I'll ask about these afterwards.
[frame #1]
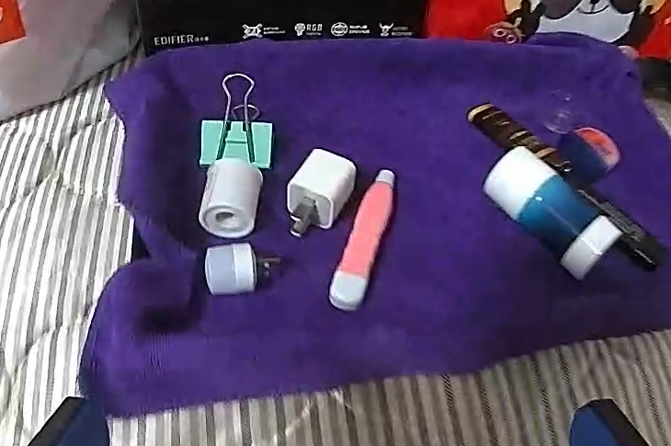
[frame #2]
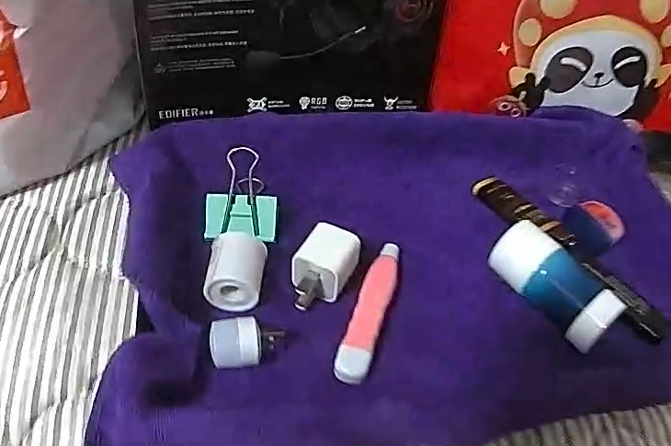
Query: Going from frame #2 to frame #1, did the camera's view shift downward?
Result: yes
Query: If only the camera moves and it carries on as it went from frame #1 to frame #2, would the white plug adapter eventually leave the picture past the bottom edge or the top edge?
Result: the bottom edge
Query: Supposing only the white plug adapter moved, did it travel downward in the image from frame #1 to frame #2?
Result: yes
